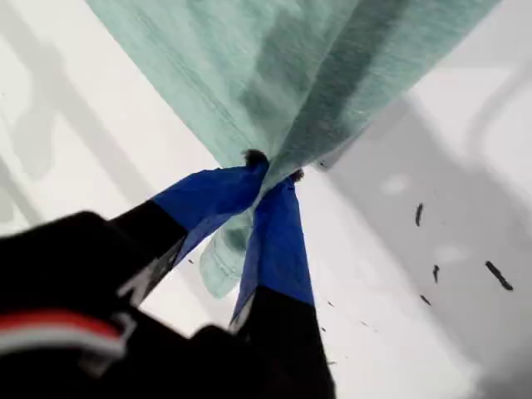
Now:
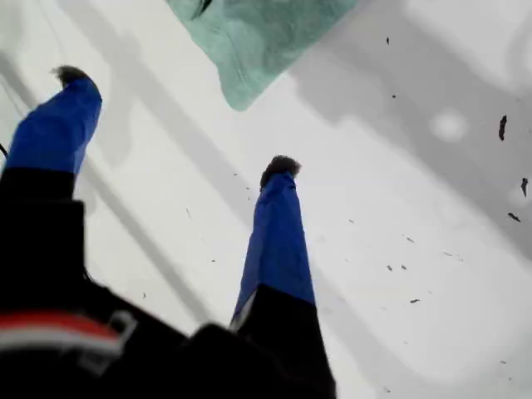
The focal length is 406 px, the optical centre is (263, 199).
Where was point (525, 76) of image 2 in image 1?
[443, 172]
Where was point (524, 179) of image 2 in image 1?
[436, 267]
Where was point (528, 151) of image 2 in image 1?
[441, 241]
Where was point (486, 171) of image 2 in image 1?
[403, 252]
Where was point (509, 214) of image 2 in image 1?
[421, 295]
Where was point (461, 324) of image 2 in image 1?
[373, 385]
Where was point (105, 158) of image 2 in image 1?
[24, 169]
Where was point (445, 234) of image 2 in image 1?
[362, 302]
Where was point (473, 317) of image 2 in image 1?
[384, 380]
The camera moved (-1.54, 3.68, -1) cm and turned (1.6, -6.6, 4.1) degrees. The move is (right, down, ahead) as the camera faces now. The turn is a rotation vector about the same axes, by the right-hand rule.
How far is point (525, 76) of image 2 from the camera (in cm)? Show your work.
Same point in image 1: (443, 172)
Lens distortion: small
Without the rotation = (443, 172) rotated by (-1.6, 6.6, -4.1) degrees = (500, 167)
Parallax in y = 167 - 76 = 91 px
Pixels from centre = 167 - 199 = -32 px
Depth = (focal length · move down - pixels from centre · move ahead) / parallax = (406 · 3.68 - (-32) · (-1)) / 91 = (1494.08 - 32) / 91 = 1462.08 / 91 = 16.1 cm
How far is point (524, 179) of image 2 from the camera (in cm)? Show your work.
Same point in image 1: (436, 267)
Lens distortion: small
Without the rotation = (436, 267) rotated by (-1.6, 6.6, -4.1) degrees = (501, 268)
Parallax in y = 268 - 179 = 89 px
Pixels from centre = 268 - 199 = 69 px
Depth = (focal length · move down - pixels from centre · move ahead) / parallax = (406 · 3.68 - 69 · (-1)) / 89 = (1494.08 - (-69)) / 89 = 1563.08 / 89 = 17.6 cm
